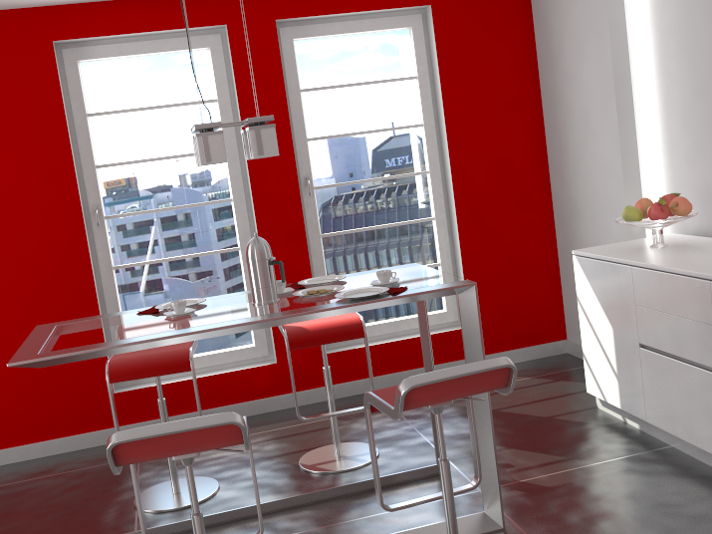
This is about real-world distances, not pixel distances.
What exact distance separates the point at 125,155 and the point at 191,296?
3.11ft

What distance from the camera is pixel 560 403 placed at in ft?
16.3

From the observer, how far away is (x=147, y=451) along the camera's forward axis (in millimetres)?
2599

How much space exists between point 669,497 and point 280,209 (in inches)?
114

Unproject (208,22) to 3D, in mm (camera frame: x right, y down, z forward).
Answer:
(-881, -1464, 5297)

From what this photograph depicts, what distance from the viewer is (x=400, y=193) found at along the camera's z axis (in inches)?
228

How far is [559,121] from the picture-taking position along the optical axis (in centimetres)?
563

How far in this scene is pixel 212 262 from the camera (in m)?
5.57

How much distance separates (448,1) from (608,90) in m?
1.27

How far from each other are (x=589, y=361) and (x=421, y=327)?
115 cm

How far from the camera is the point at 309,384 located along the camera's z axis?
566 centimetres

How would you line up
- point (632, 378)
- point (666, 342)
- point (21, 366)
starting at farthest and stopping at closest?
point (632, 378), point (666, 342), point (21, 366)

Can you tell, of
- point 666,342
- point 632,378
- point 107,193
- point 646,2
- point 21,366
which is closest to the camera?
point 21,366

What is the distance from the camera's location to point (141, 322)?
350 cm

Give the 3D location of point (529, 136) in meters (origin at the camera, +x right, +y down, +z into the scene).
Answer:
(1.15, -0.86, 5.83)

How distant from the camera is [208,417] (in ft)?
8.43

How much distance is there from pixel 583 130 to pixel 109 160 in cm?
288

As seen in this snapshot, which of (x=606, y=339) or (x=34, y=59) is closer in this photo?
(x=606, y=339)

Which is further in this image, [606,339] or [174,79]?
[174,79]

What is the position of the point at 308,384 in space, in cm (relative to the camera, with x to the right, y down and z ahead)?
(-30, 75, 565)

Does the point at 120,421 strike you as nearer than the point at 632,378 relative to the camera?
No

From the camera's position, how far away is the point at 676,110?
4716 millimetres

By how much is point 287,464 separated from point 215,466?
1.35ft
